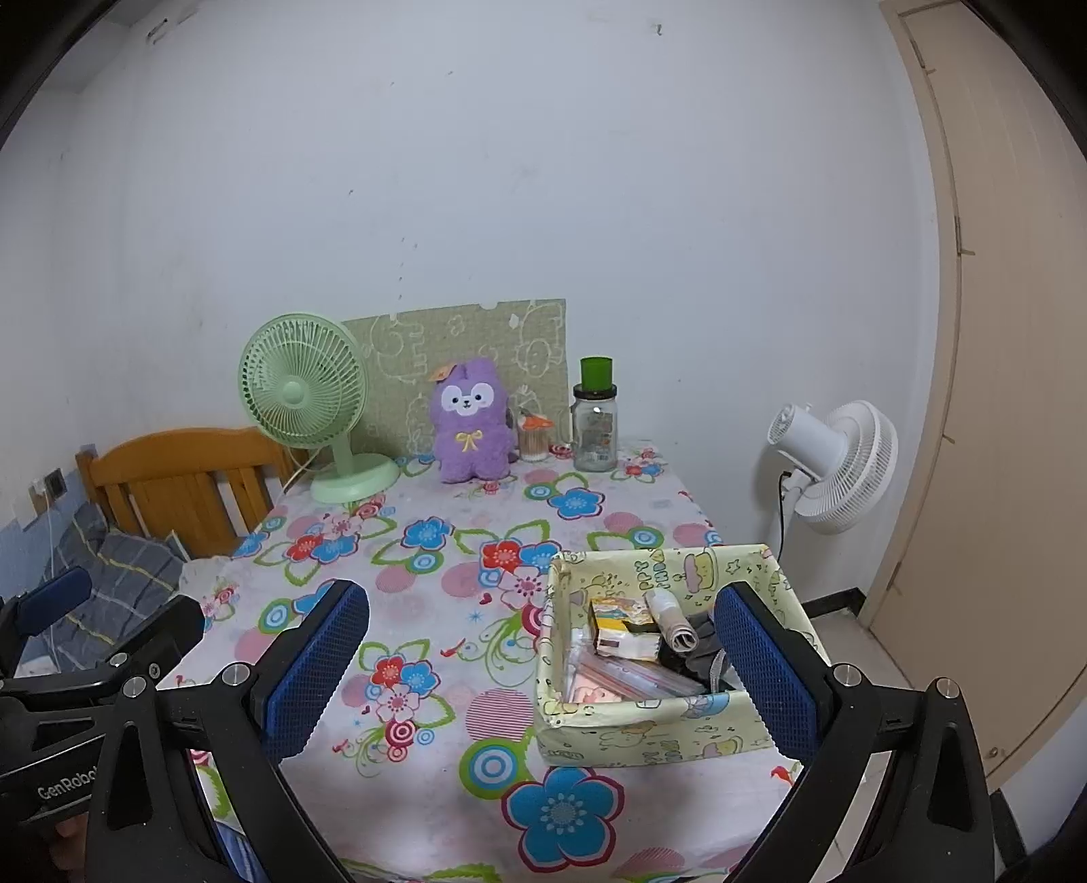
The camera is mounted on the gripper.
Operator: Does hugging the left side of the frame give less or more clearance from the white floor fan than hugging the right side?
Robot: more
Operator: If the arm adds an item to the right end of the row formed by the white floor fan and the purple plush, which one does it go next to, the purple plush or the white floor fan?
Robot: the white floor fan
